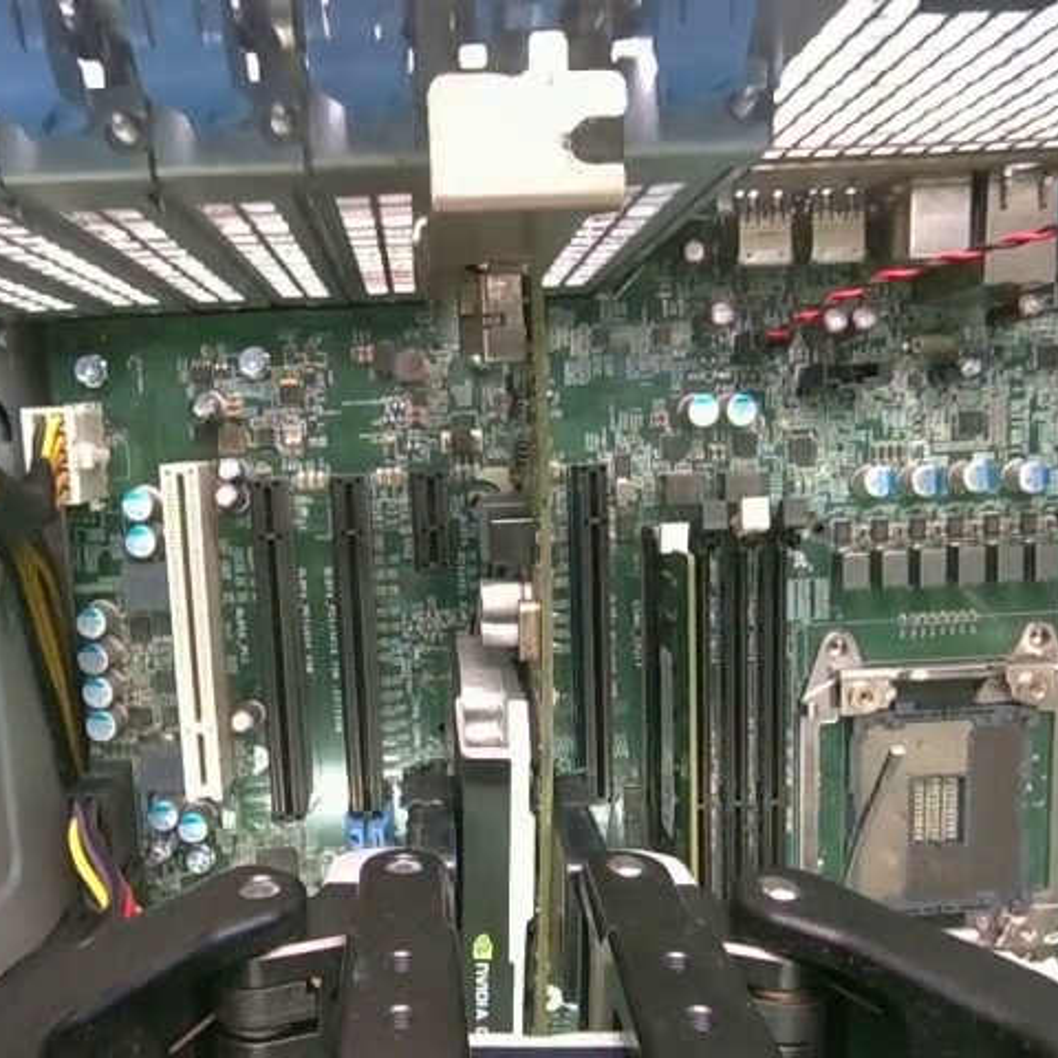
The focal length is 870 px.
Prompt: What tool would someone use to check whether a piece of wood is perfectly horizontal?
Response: A spirit level

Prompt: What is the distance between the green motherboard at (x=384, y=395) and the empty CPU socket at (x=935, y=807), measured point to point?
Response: 0.189m.

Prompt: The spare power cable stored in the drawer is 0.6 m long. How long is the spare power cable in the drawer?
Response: The spare power cable is 0.6 m long.

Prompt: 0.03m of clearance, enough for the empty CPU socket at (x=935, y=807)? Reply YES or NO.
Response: NO.

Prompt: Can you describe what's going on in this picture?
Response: A black gripper is reaching into an open computer case, with a graphics card between its jaws. Behind the card is a green circuit board crowded with slots, capacitors and connectors. Metal vents run along the back of the case, and bundles of colored wires come in from the left.

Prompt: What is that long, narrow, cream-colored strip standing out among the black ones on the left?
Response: It's an expansion slot for plugging in an add-on card.

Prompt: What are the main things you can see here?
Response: Gripper, graphics card, motherboard, expansion slots, memory slots, CPU socket, capacitors, wires, metal vents

